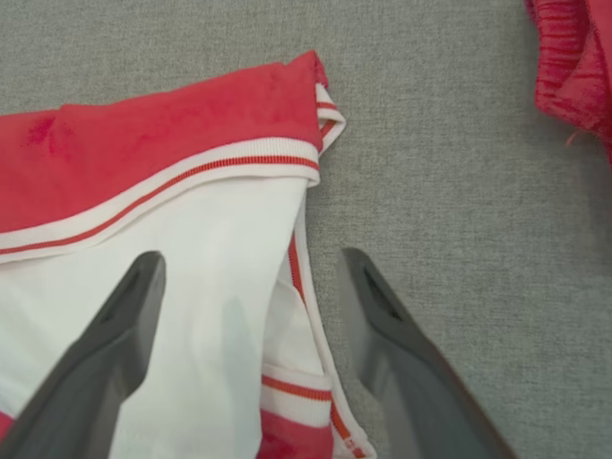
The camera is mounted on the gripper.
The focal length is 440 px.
Is it the case that pixel (487,38) lies farther from the camera than pixel (166,452)? True or false?
Answer:
true
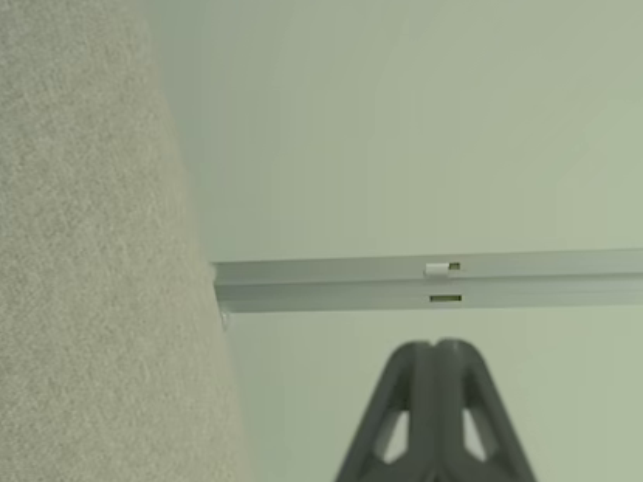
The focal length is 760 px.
Is it the case that pixel (609,103) lies farther from the camera than pixel (290,135)? True or false?
Answer:
false
